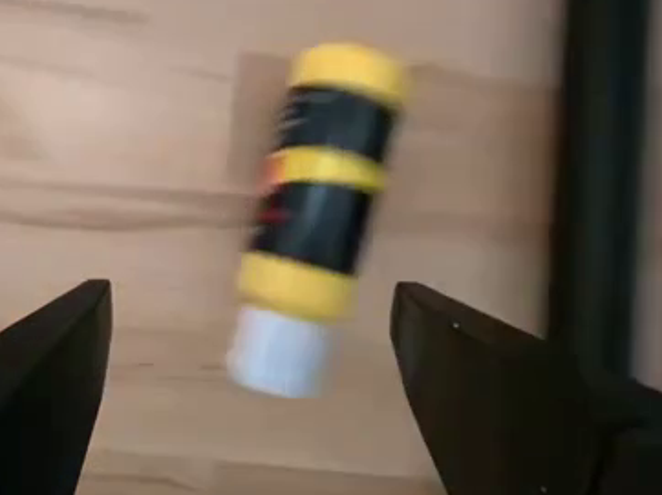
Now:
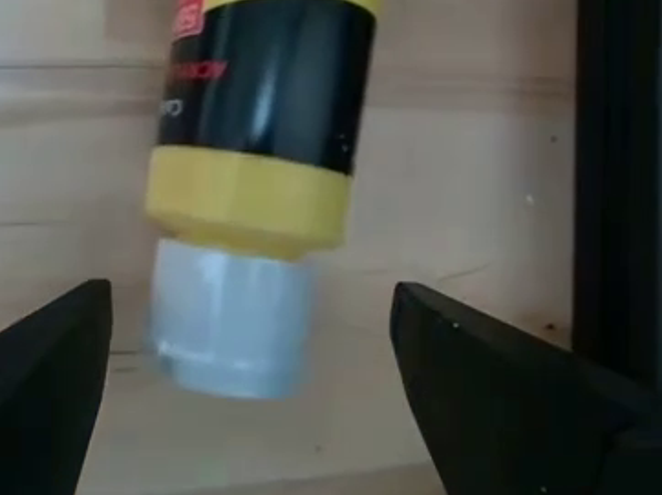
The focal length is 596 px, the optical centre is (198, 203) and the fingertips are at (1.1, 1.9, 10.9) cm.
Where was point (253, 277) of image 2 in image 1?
[294, 330]
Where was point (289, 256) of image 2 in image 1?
[316, 321]
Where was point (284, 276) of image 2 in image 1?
[312, 331]
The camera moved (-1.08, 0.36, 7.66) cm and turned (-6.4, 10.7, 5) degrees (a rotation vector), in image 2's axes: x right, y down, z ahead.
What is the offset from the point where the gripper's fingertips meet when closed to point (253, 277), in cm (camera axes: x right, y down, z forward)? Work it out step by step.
Same point in image 1: (294, 330)
Lens distortion: small
Without the rotation = (294, 330) rotated by (6.4, -10.7, -5) degrees = (189, 257)
Shift in x = 189 - 253 = -64 px
Pixels from centre = 189 - 198 = -9 px
Depth = (focal length · move right - pixels from centre · move ahead) / shift = (596 · (-1.08) - (-9) · 7.66) / (-64) = (-643.68 - (-68.94)) / (-64) = -574.74 / (-64) = 9.0 cm
Right of the camera = (x - centre x) · depth / focal length = (253 - 198) · 9.0 / 596 = 0.8 cm
Down from the camera = (y - centre y) · depth / focal length = (277 - 203) · 9.0 / 596 = 1.1 cm
Offset = (right, down, depth) - fingertips = (0.8, 1.1, 9.0) - (1.1, 1.9, 10.9) = (-0.3, -0.8, -1.9) cm
Between the fingers? maybe
